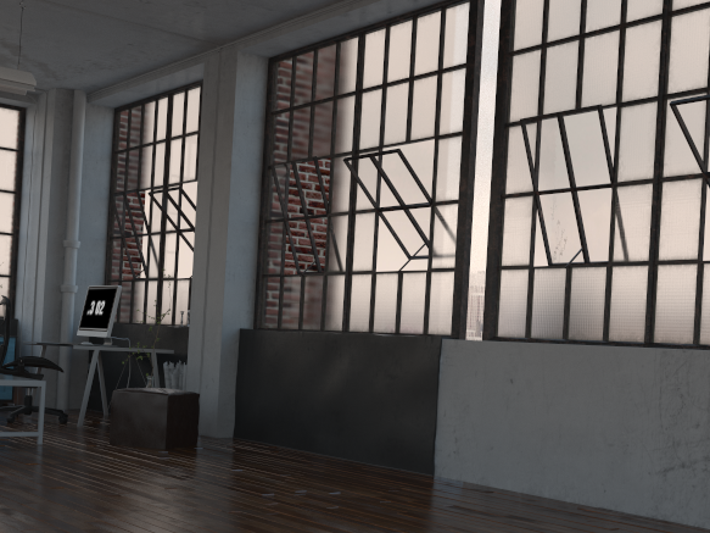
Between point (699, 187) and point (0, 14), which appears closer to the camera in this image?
point (699, 187)

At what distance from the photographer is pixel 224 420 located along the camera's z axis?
887 cm

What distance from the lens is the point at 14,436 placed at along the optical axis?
747cm

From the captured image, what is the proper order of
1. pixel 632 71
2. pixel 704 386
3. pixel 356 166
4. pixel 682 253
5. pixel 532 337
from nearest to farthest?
pixel 704 386
pixel 682 253
pixel 632 71
pixel 532 337
pixel 356 166

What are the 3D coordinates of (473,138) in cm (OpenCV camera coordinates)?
(77, -83, 710)

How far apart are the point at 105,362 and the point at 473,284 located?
3062 centimetres

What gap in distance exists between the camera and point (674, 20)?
232 inches

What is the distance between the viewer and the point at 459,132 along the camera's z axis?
7202mm

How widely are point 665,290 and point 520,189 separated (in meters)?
1.31

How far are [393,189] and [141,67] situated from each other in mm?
3712

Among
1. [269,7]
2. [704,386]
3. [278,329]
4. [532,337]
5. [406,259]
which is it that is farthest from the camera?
[406,259]

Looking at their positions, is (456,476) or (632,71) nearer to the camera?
(632,71)

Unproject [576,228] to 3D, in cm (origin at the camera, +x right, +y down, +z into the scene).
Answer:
(132, -22, 641)

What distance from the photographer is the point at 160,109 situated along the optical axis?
10861 millimetres

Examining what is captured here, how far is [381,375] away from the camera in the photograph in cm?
740

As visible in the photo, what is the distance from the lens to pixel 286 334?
840cm

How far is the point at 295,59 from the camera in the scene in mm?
8942

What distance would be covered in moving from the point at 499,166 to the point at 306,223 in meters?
2.22

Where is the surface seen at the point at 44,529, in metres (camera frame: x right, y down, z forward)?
(-1.25, 1.06, 4.34)

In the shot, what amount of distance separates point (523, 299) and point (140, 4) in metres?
3.79

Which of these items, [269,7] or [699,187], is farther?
[269,7]

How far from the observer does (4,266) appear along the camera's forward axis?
464 inches

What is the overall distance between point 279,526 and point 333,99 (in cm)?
445
